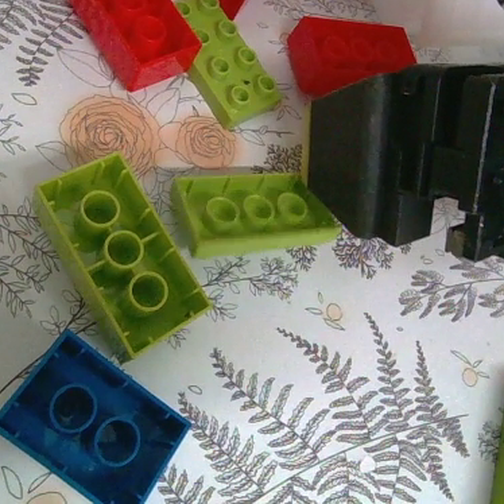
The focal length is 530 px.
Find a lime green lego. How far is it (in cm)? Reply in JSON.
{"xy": [140, 289], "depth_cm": 17.8}
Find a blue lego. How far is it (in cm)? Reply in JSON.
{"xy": [80, 415], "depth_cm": 15.2}
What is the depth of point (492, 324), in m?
0.252
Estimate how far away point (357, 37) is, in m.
0.264
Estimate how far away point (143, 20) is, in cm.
21.4
